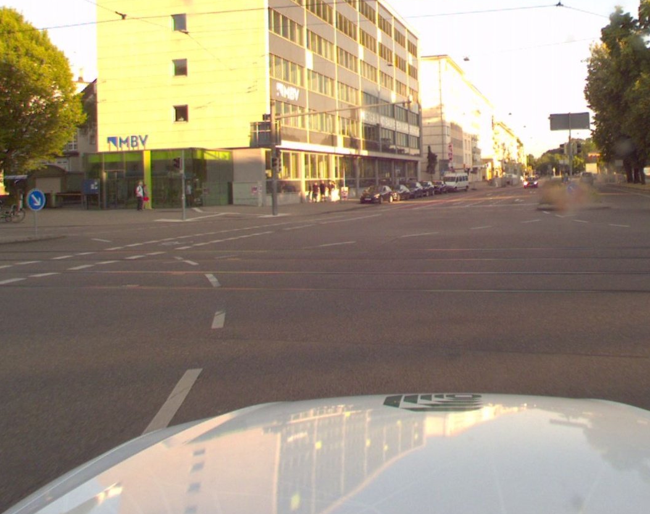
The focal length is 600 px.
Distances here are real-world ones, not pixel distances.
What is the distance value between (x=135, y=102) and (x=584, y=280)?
43399 millimetres

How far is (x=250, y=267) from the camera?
11291 millimetres

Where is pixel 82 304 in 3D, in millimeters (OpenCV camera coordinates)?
(-3003, 532, 8487)

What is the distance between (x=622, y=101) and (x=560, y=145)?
20210 mm

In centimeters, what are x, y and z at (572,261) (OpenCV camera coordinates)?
(414, 10, 953)

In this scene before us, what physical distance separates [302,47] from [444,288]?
4303 centimetres

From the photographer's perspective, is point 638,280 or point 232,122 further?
point 232,122

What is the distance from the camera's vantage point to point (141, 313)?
7590 millimetres

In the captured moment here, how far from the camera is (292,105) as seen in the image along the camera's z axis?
1829 inches

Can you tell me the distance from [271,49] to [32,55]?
16.0 m

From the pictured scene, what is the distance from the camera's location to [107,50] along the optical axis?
4643 centimetres

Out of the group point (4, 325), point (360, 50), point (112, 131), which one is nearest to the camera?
point (4, 325)

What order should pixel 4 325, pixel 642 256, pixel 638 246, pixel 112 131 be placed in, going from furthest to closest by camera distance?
1. pixel 112 131
2. pixel 638 246
3. pixel 642 256
4. pixel 4 325

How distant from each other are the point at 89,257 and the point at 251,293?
7.39 metres

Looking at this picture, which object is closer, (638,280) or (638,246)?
(638,280)

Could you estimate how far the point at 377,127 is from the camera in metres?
66.8

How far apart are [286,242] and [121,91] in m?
36.1

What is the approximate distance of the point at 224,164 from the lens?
44211 millimetres

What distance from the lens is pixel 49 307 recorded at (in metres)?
8.40

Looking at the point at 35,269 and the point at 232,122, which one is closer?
the point at 35,269

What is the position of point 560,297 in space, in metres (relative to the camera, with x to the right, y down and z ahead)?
(2.82, 0.49, 6.90)

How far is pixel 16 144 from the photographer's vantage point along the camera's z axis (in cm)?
4493

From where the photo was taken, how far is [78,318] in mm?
7540
